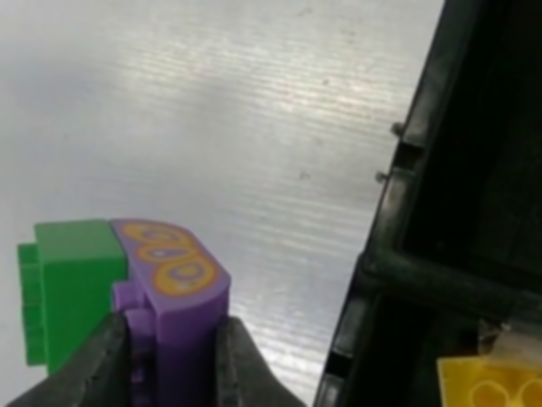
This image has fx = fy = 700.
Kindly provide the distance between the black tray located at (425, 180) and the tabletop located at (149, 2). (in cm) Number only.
16.9
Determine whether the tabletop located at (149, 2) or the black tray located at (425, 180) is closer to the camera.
black tray
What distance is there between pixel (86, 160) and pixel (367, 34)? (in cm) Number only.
13.7
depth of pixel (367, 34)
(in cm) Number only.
28.0
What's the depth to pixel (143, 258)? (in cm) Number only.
15.4
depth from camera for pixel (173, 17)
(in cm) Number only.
30.6
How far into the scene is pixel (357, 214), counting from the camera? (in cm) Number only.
28.2
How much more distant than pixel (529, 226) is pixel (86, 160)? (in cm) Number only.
6.2
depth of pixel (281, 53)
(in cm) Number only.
29.1
